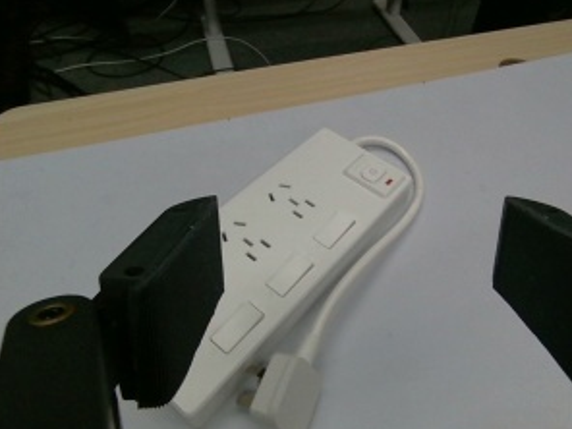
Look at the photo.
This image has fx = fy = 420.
<question>Range to the surface at (431, 259)? Give it in mm.</question>
<answer>The camera is separated from the surface at (431, 259) by 286 millimeters.</answer>
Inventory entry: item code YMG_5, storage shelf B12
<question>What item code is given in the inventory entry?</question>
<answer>YMG_5</answer>
<question>Estimate the distance between the camera and the power strip at (285, 269). Give it in mm.</question>
<answer>The photo places the power strip at (285, 269) at a depth of 258 millimeters.</answer>
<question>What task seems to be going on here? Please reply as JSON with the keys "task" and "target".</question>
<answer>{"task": "reaching toward an object, possibly to grasp it", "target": "white power strip"}</answer>
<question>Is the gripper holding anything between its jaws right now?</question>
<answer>No, it appears empty</answer>
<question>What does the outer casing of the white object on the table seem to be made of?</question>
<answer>White plastic</answer>
<question>Give the 3D distance separating the power strip at (285, 269) and the surface at (58, 422). Give it in mm.</question>
<answer>Measured point to point, the power strip at (285, 269) and the surface at (58, 422) are 208 millimeters apart.</answer>
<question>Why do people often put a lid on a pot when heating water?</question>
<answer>A lid traps heat and steam, so the water boils faster and uses less energy.</answer>
